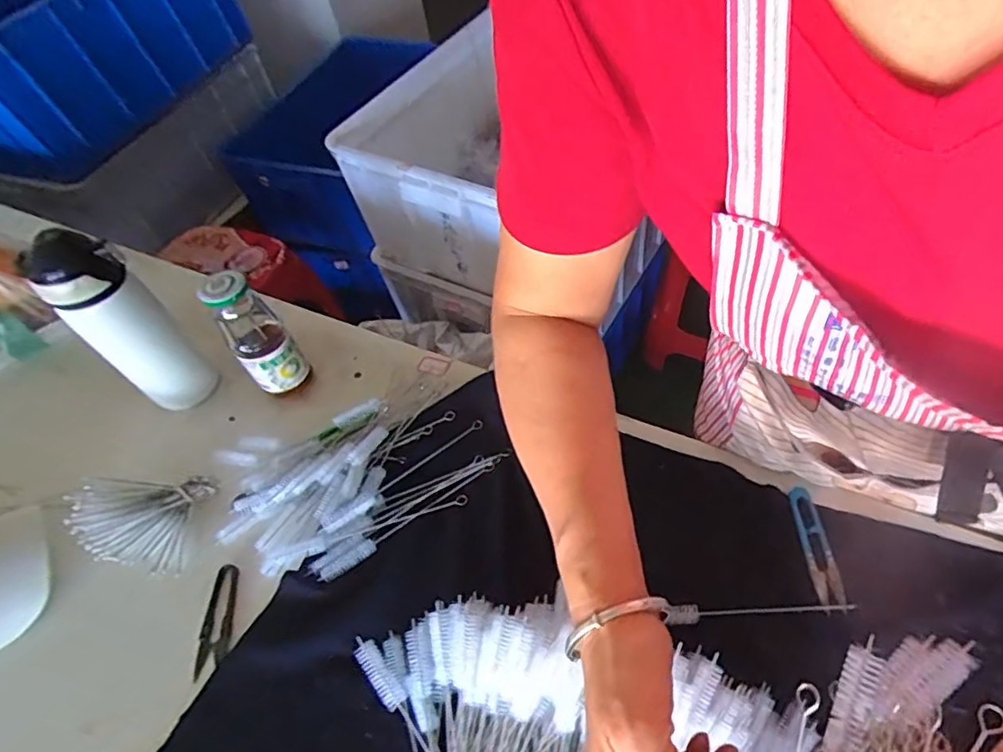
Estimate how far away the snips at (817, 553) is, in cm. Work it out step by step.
Edge pixels: (796, 486), (834, 606)
Actual span ≈ 12.1 cm
Span in pixels = sqrt((834 - 796)^2 + (606 - 486)^2) = 126 px
Focal length ≈ 580 px
Distance = focal length * actual span / span in pixels = 580 * 12.1 / 126 = 55.7 cm
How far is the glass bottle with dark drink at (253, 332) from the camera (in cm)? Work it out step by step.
Edge pixels: (209, 275), (294, 389)
Actual span ≈ 15.7 cm
Span in pixels = sqrt((294 - 209)^2 + (389 - 275)^2) = 142 px
Distance = focal length * actual span / span in pixels = 580 * 15.7 / 142 = 64.1 cm
